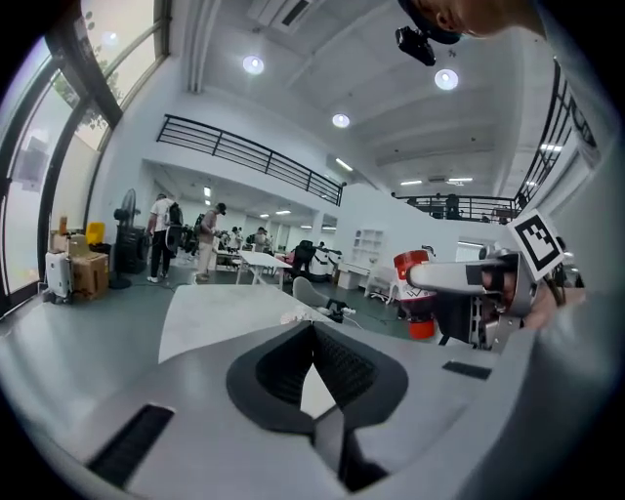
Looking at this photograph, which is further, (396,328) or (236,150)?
(236,150)

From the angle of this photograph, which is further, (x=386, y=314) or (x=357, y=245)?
(x=357, y=245)

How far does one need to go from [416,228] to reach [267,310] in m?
4.186

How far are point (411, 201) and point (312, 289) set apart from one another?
597.7 centimetres

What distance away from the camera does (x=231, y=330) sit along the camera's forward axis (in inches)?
17.80

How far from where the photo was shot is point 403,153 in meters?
5.309

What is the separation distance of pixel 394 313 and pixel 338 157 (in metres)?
5.803

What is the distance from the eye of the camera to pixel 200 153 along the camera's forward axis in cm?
266.0

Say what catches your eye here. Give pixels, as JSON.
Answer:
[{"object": "bottle", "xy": [417, 305]}]

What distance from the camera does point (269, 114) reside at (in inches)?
138.50

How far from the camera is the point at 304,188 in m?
4.808

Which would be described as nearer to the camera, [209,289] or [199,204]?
[209,289]

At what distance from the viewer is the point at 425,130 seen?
366.9 centimetres

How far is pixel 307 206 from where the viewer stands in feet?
15.434

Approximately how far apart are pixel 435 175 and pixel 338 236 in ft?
20.689

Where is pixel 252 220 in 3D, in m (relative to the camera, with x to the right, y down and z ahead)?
(-3.019, -1.555, 7.245)

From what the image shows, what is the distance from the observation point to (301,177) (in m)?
4.535

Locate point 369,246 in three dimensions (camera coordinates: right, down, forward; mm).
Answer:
(1756, -113, 4264)
